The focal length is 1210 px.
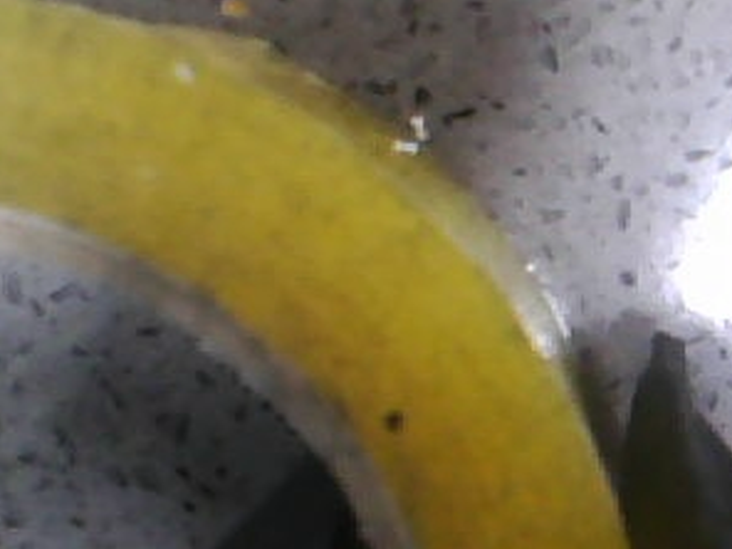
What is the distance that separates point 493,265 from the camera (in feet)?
0.355

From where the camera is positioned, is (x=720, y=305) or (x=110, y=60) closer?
(x=110, y=60)

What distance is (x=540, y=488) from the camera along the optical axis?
0.288 feet

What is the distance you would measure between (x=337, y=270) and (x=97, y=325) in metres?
0.061

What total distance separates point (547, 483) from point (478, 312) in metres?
0.013

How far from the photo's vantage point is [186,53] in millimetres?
87

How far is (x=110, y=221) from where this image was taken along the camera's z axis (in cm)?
8.9

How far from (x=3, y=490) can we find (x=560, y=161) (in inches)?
2.86

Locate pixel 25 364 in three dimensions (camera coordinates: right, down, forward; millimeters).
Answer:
(-37, 10, 144)

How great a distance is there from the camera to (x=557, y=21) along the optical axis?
0.131 meters

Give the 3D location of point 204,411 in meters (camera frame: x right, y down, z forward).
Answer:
(-0.018, 0.015, 0.141)

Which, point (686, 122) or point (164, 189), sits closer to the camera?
point (164, 189)

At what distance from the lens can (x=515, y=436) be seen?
0.287 feet

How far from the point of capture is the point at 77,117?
88 mm

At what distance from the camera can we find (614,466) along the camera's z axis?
5.08 inches

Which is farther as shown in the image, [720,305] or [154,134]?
[720,305]

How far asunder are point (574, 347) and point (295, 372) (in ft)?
0.176

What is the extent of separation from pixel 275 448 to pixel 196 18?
0.049 m

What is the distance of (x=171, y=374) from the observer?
0.463ft

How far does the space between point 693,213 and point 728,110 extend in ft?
0.040

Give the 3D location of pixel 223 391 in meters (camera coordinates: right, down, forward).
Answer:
(-0.016, 0.013, 0.140)
